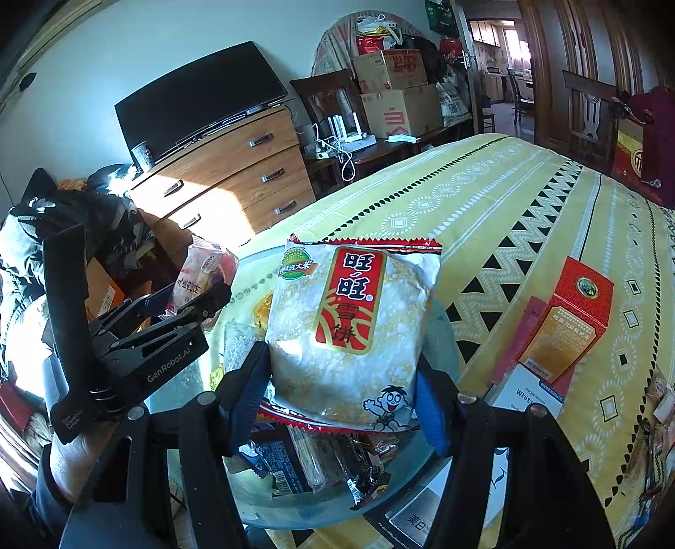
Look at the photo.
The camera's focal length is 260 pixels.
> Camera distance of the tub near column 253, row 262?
The estimated depth of the tub near column 253, row 262 from the camera is 14.7 in.
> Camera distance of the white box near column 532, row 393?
The estimated depth of the white box near column 532, row 393 from the camera is 5.9 in.
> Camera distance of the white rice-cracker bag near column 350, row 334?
The estimated depth of the white rice-cracker bag near column 350, row 334 from the camera is 3.9 in.
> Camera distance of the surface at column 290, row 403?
The estimated depth of the surface at column 290, row 403 from the camera is 4.0 in.
